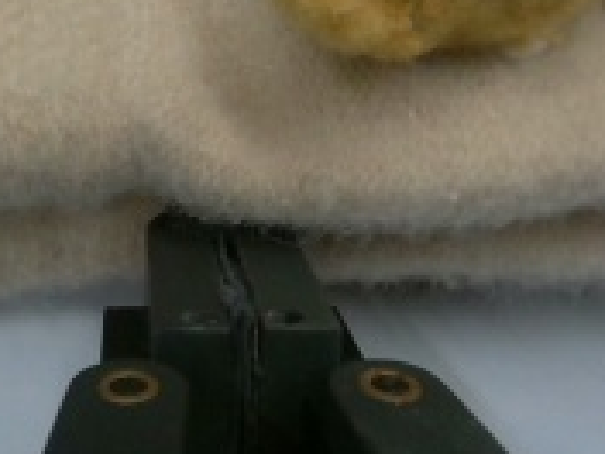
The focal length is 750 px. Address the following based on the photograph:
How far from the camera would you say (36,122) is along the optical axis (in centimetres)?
10.3

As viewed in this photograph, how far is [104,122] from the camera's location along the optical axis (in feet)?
0.29

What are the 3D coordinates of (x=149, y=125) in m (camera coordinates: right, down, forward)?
(-0.018, -0.012, 0.088)

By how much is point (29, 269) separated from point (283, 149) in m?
0.04

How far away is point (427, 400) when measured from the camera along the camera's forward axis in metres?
0.07

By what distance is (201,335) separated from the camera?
7.6 cm

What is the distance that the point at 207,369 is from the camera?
3.02 inches

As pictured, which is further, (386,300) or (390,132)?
(386,300)

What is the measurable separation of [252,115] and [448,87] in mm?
25

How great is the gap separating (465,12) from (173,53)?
0.140 feet

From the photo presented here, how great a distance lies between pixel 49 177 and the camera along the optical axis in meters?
0.09

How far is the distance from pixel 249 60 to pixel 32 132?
0.111ft

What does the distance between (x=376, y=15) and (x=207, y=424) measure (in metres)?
0.06

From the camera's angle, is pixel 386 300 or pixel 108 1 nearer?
pixel 108 1

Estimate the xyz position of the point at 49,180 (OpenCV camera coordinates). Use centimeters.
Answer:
(-3.3, -0.6, 9.4)

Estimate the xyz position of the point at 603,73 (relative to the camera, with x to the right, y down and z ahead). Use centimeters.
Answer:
(4.4, -2.3, 12.3)

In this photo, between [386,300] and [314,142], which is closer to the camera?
[314,142]

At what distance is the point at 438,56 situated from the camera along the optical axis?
10.1cm

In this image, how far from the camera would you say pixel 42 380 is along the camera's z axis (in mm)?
103

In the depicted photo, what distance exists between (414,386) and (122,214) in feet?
0.16

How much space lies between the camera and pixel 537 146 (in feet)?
0.33
